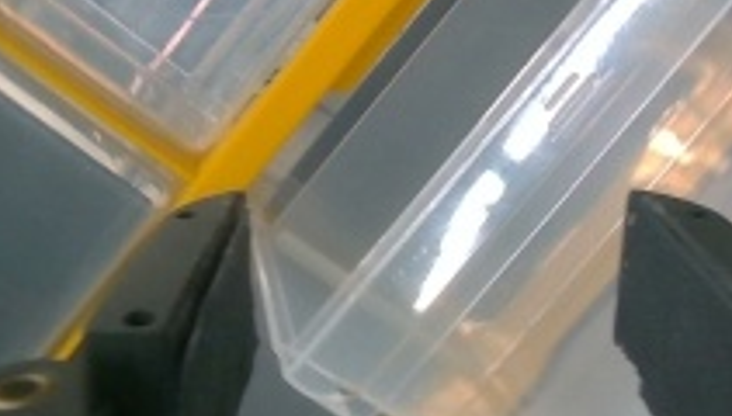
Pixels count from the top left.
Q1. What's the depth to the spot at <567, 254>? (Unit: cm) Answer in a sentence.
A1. The spot at <567, 254> has a depth from the camera of 12.1 cm.

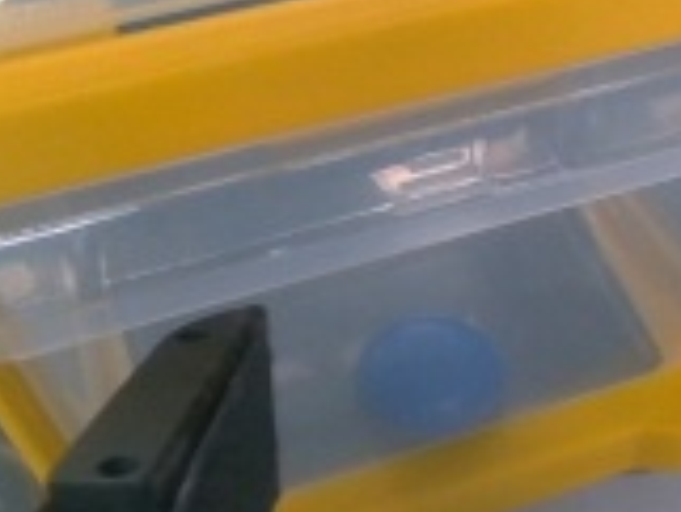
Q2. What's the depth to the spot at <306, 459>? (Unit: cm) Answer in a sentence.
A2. The spot at <306, 459> has a depth from the camera of 16.3 cm.

